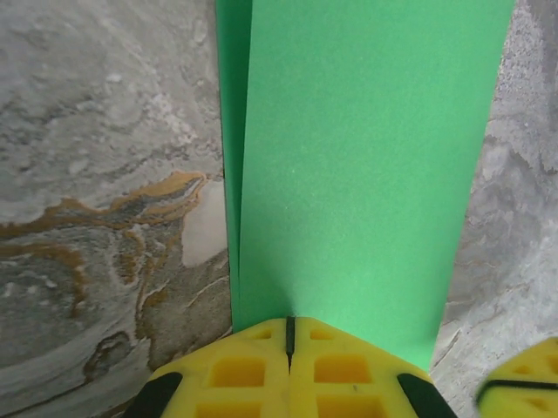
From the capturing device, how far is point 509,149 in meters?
0.156

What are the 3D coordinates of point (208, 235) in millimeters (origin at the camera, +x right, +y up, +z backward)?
(-16, -6, -73)

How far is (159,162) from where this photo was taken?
0.063 meters

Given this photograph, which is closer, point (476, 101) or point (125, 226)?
point (125, 226)

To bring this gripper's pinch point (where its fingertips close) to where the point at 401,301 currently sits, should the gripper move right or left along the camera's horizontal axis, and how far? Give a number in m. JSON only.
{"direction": "right", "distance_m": 0.043}

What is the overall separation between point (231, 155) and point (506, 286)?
0.665 ft

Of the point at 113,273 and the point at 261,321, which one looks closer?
the point at 113,273

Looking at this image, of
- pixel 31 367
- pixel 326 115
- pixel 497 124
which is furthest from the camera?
pixel 497 124

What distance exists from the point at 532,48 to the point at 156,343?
182 millimetres

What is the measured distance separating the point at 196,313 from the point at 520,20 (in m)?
0.160

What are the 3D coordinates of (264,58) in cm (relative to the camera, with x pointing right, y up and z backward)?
(-0.4, 3.1, -7.0)

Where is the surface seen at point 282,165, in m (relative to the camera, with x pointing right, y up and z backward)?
(0.000, 0.010, -0.079)

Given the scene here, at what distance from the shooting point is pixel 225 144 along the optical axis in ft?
0.229

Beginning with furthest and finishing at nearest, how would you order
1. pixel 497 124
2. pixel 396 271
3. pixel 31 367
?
pixel 497 124 → pixel 396 271 → pixel 31 367

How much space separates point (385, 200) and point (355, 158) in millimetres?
21

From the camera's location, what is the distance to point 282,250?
0.280 feet

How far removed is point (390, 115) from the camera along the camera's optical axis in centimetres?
9.8

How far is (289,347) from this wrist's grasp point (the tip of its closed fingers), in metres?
0.021

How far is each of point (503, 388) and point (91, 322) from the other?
0.424 feet

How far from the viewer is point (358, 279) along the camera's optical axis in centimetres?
10.7

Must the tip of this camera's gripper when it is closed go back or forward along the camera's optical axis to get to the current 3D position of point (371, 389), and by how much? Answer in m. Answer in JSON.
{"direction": "back", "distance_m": 0.034}

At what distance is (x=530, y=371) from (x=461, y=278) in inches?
1.81

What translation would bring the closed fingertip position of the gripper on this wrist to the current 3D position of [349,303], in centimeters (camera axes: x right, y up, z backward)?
(1.9, 0.5, -1.5)

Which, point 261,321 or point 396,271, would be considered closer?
point 261,321

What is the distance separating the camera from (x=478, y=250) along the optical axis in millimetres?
163

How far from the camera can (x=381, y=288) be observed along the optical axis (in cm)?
11.7

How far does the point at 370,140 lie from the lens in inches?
3.76
